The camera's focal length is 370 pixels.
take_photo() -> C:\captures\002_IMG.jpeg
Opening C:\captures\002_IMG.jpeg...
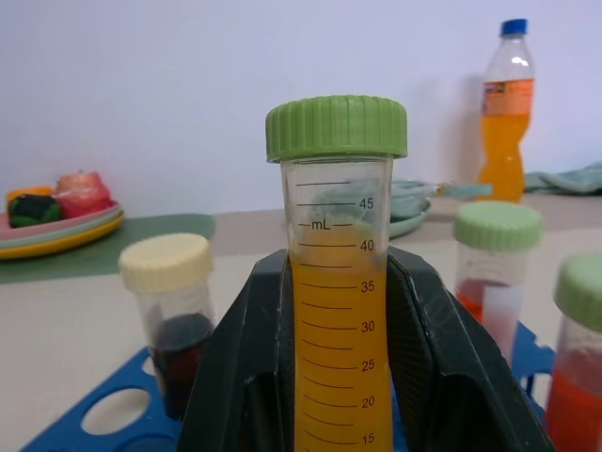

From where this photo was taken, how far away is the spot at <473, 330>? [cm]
6.4 centimeters
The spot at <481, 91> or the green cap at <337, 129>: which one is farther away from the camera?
the spot at <481, 91>
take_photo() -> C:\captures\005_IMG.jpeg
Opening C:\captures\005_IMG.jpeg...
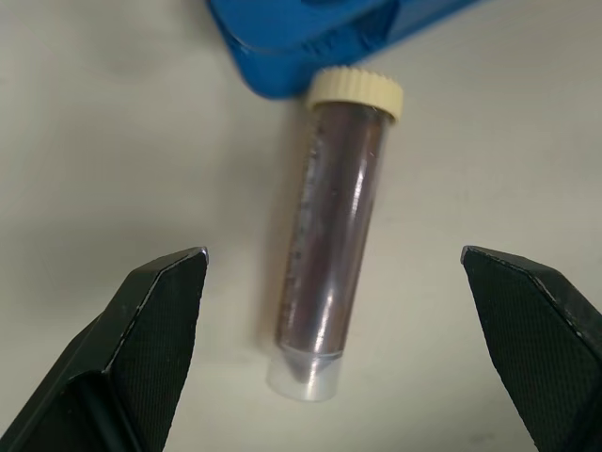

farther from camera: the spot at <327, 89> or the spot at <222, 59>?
the spot at <222, 59>
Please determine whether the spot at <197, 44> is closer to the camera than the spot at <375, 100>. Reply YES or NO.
NO
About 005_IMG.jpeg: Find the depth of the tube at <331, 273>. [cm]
14.1 centimeters
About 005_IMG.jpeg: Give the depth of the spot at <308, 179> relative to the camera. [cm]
14.2 centimeters
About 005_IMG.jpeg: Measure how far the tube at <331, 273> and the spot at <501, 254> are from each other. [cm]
6.5 centimeters
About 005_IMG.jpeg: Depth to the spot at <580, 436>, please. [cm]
6.1 centimeters
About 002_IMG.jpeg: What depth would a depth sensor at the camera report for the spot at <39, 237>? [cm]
44.9 centimeters
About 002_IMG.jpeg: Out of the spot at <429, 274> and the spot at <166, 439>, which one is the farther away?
the spot at <166, 439>
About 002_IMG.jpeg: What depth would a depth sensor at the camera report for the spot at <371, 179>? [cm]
8.3 centimeters
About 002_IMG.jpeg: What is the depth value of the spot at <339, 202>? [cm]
8.3 centimeters
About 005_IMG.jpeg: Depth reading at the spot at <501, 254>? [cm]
8.8 centimeters
